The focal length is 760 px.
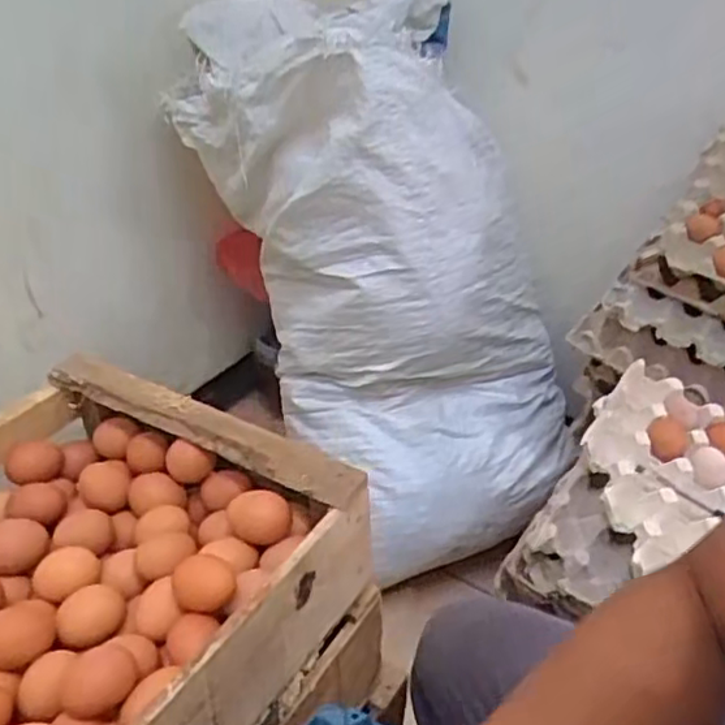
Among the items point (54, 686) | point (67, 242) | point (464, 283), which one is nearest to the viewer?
point (54, 686)

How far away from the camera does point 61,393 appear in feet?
2.442

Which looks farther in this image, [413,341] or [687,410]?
[413,341]

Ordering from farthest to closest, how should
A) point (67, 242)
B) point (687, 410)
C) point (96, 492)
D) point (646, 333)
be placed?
point (67, 242) → point (646, 333) → point (687, 410) → point (96, 492)

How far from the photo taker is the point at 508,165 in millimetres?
1135

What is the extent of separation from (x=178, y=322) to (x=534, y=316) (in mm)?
673

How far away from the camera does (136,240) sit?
4.257ft

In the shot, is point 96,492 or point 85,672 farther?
point 96,492

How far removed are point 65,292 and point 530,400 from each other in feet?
2.586

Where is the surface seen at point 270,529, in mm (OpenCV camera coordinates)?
(-76, 137, 621)

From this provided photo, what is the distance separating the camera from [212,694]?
0.512 meters

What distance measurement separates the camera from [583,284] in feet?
4.502

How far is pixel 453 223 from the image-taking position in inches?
40.32

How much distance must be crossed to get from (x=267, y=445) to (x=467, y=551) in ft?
2.111

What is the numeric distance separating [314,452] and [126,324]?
0.868m

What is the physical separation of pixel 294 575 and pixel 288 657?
0.265 feet

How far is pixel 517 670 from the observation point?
587 millimetres

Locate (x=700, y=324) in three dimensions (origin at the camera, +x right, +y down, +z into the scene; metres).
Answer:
(0.406, -0.045, 0.897)

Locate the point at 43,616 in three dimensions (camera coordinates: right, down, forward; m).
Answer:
(-0.237, 0.189, 0.565)

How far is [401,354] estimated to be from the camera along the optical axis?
1.097 meters

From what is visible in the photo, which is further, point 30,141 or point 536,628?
point 30,141

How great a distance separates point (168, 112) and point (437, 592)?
0.865m

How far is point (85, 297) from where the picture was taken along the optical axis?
1.330m
